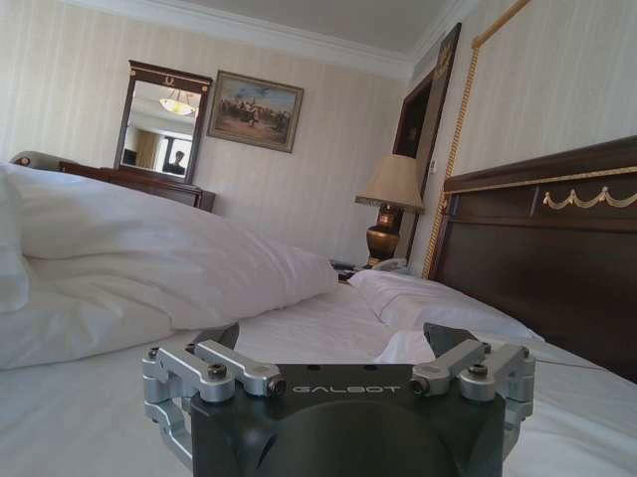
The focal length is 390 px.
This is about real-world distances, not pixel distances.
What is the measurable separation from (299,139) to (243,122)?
54.0 centimetres

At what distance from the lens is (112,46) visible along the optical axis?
139.03 inches

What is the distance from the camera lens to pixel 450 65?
252.8 cm

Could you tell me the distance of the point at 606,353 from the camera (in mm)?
890

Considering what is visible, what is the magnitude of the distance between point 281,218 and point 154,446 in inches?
130.93

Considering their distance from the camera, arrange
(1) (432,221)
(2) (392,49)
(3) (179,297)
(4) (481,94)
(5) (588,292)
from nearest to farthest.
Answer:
1. (3) (179,297)
2. (5) (588,292)
3. (4) (481,94)
4. (1) (432,221)
5. (2) (392,49)

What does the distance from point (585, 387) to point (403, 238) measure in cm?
213.9

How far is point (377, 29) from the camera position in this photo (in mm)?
3282

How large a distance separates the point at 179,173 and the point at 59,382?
3.320m

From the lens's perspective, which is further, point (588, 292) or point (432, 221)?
point (432, 221)

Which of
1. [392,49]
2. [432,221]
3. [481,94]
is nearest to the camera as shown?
[481,94]

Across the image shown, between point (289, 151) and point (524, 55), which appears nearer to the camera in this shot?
point (524, 55)

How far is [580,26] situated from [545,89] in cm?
20.8

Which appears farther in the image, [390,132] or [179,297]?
[390,132]

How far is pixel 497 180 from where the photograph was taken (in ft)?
4.903

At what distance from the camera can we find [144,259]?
2.428ft

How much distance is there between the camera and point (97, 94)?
3.555m

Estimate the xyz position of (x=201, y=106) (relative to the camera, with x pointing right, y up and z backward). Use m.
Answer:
(-1.029, 1.231, -3.569)

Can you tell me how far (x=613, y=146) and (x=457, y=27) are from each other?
1950 millimetres

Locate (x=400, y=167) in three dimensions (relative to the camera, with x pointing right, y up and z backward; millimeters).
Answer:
(524, 444, -2358)

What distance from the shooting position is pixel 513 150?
1.549 meters

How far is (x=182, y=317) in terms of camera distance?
0.760 metres

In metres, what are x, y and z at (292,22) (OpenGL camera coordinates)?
(-0.193, 1.950, -3.456)
